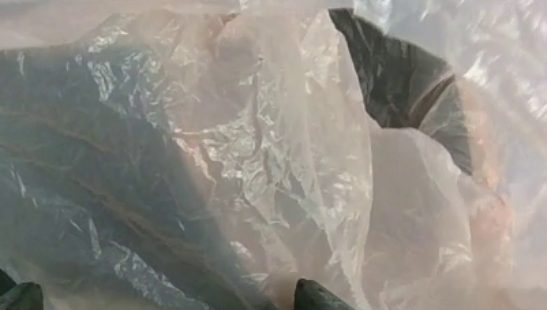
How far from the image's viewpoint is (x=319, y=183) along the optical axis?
0.464ft

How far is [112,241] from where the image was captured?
0.130 metres

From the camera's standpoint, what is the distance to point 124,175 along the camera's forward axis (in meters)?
0.124

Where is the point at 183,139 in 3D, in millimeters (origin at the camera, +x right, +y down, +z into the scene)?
(-19, -3, 123)

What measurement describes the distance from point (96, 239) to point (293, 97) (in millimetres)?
56

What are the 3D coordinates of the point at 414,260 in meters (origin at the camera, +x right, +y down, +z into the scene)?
(0.036, 0.028, 0.161)

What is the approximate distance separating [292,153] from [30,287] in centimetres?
6.8

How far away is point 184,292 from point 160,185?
0.095ft

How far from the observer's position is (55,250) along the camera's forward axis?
0.422ft

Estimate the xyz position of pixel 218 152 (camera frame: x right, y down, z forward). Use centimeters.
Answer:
(-1.2, 0.0, 12.7)

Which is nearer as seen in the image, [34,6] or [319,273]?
[34,6]

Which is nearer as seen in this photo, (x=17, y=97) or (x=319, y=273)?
(x=17, y=97)

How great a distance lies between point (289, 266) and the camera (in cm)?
13.9

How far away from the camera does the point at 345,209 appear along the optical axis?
0.145 m

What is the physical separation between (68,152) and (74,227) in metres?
0.018

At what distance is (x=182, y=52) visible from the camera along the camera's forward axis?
4.98 inches

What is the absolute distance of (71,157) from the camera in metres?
0.124

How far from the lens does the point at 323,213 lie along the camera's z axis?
0.464 feet
